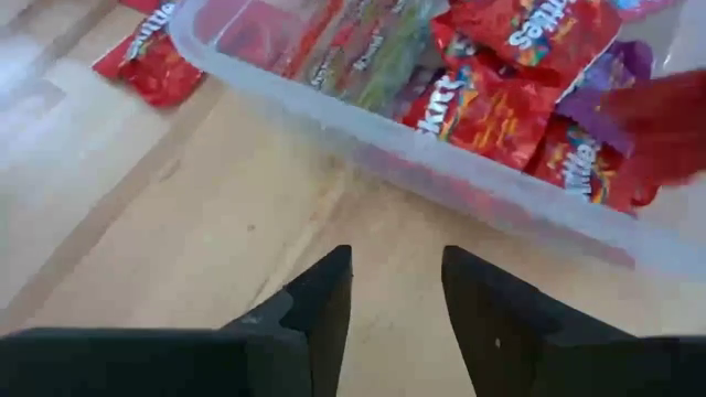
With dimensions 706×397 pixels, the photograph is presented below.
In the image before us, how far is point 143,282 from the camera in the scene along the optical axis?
0.562 ft

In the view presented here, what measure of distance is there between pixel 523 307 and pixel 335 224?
12.2 centimetres

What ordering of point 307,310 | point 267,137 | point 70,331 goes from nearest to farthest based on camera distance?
1. point 70,331
2. point 307,310
3. point 267,137

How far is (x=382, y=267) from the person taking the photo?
17.2cm

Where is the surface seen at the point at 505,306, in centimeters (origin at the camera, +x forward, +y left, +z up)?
(6.8, -2.8, -2.0)

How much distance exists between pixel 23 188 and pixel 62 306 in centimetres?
7.6

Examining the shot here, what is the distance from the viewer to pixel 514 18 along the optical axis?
165mm

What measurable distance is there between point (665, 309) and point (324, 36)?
0.760ft

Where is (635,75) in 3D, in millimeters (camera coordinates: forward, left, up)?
(180, -143, 64)

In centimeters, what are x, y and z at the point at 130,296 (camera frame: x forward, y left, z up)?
(16.9, 10.8, -4.5)

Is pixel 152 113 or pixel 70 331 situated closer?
pixel 70 331

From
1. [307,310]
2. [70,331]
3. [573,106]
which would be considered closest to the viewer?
[70,331]

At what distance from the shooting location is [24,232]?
0.602ft

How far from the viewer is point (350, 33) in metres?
0.220

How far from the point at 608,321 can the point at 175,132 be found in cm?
24.3

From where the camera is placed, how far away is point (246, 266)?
174 mm

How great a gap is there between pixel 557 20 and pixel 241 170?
17.0cm

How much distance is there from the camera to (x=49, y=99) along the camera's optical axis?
21.8 cm

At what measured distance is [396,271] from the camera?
17.1 cm

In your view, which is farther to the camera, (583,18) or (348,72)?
(348,72)

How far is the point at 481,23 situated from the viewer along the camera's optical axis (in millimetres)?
172

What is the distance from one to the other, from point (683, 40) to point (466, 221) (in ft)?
0.625

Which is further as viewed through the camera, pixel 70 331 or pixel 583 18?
pixel 583 18
